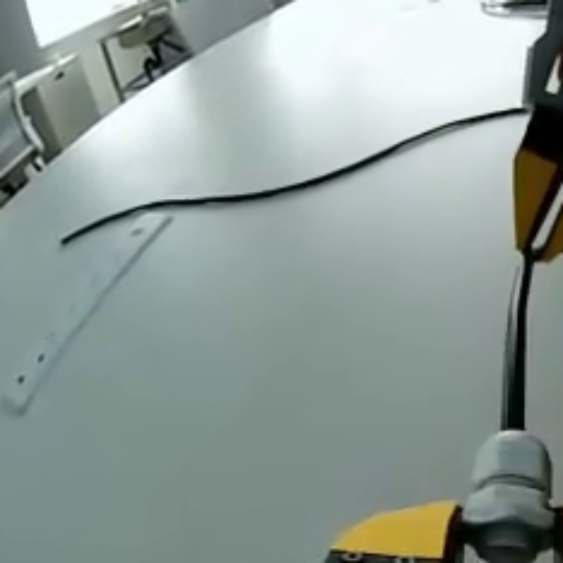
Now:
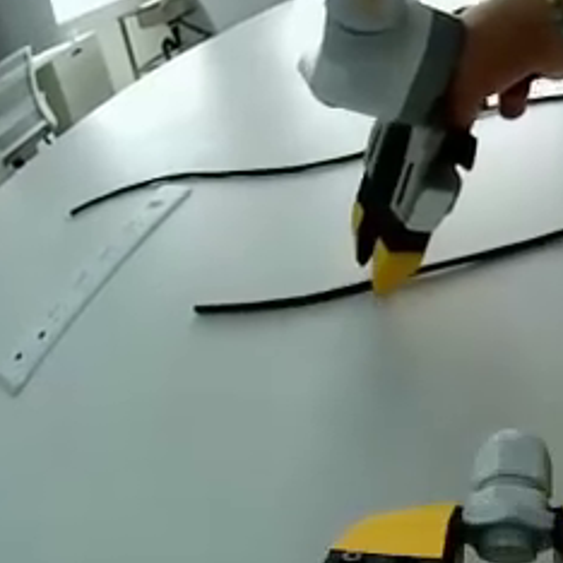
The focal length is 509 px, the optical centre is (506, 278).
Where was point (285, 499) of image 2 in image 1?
[269, 490]
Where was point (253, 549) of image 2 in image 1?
[243, 534]
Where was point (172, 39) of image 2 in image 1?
[153, 59]
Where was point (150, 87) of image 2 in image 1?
[134, 111]
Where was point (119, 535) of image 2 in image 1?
[127, 530]
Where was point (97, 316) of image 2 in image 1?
[97, 337]
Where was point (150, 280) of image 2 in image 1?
[144, 302]
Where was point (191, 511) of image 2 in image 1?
[189, 505]
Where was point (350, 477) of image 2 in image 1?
[324, 468]
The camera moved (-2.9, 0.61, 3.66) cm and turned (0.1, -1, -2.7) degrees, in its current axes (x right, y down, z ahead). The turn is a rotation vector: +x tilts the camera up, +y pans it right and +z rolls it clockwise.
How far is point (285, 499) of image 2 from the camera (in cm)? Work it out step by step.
In image 1: (269, 490)
Lens distortion: too large to triangulate
Estimated depth ≈ 23.6 cm
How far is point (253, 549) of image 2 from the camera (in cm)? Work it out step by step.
In image 1: (243, 534)
Lens distortion: too large to triangulate
Estimated depth ≈ 21.2 cm
